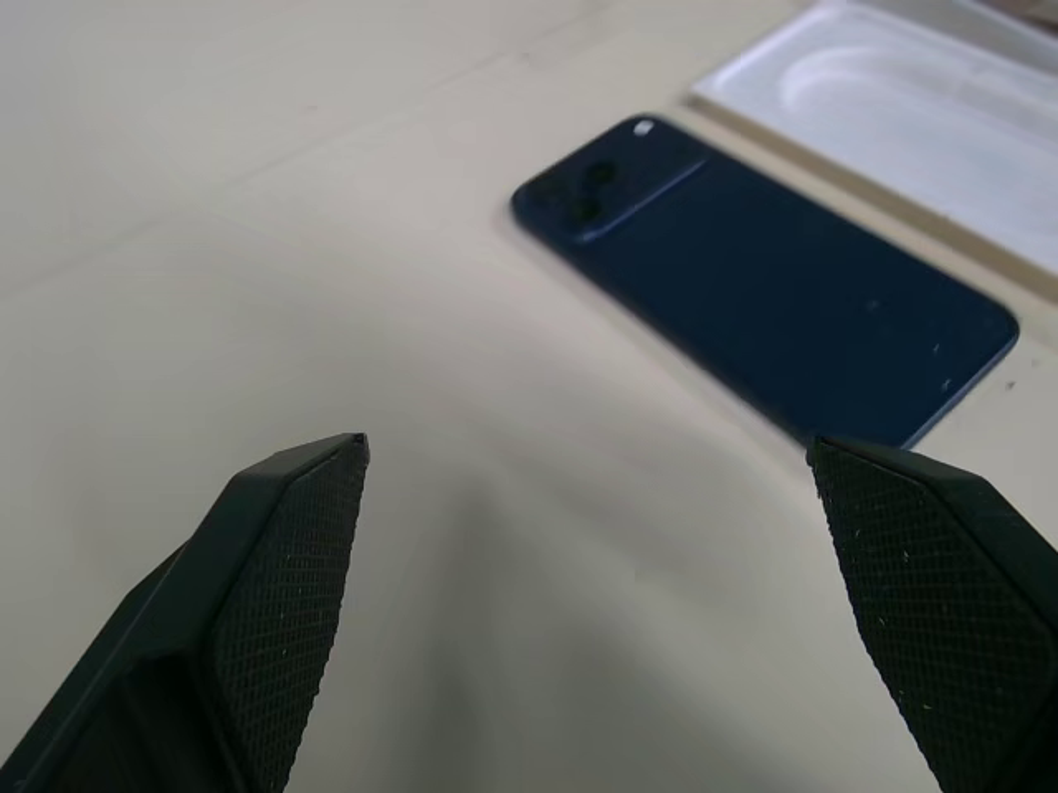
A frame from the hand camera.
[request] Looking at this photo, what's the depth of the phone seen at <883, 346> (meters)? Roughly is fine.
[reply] ~0.18 m.
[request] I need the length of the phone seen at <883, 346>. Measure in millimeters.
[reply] ~149 mm.
